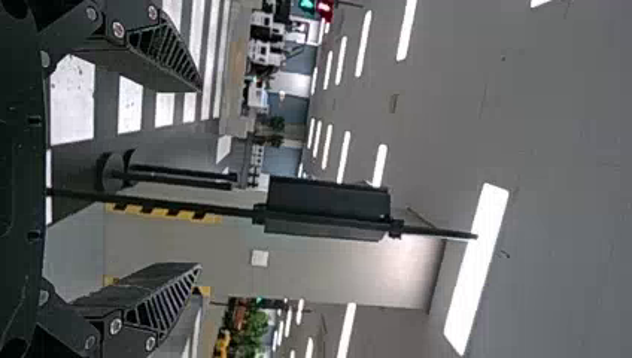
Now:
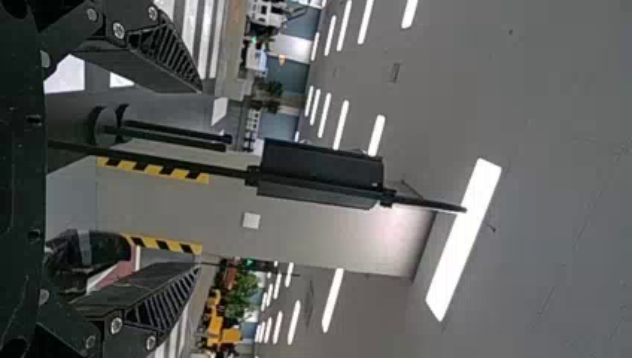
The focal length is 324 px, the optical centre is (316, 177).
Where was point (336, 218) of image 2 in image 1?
[344, 252]
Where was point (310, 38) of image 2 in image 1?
[309, 73]
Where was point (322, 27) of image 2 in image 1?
[320, 63]
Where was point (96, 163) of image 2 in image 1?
[103, 209]
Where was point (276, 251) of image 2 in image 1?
[286, 288]
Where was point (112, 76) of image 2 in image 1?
[120, 123]
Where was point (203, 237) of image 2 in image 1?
[212, 278]
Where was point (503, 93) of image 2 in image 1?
[502, 117]
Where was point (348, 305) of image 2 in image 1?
[362, 341]
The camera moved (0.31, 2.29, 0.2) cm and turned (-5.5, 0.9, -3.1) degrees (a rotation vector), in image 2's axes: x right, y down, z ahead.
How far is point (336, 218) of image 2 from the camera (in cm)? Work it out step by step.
Same point in image 1: (344, 252)
Lens distortion: small
Corrected for the turn = (344, 252) rotated by (5.5, -0.9, 3.1) degrees = (335, 221)
Parallax in y = 221 - 218 = 3 px, too small to triangulate
Depth by eye ~ 259.6 cm
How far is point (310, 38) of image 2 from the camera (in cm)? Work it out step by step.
Same point in image 1: (309, 73)
Lens distortion: small
Corrected for the turn = (309, 73) rotated by (5.5, -0.9, 3.1) degrees = (310, 37)
Parallax in y = 37 - 38 = -1 px, too small to triangulate
Depth by eye ~ 1015.5 cm
